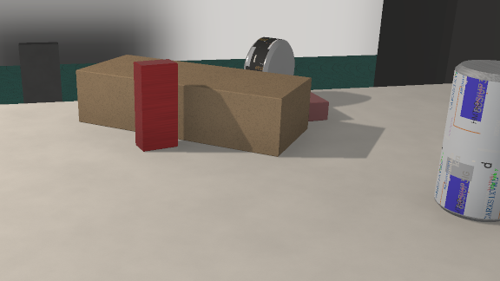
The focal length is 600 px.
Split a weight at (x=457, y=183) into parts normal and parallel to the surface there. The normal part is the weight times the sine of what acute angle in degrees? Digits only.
0

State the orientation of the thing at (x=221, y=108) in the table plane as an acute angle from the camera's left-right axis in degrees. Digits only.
22

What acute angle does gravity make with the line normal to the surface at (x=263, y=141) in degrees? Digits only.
90

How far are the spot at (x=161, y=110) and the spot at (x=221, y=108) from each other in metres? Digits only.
0.06

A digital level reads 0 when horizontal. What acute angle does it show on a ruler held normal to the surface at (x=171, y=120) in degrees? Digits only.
0

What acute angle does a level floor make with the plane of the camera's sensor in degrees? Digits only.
71

